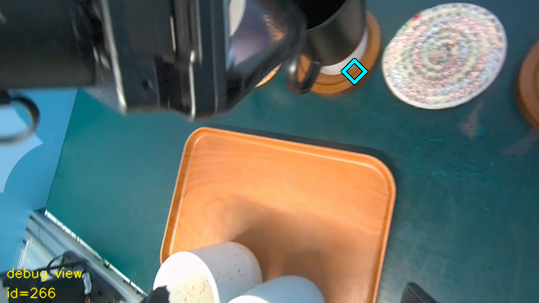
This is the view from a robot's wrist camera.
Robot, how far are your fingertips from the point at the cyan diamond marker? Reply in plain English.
Straight-line range from the fingertips to the point at the cyan diamond marker: 25.8 cm.
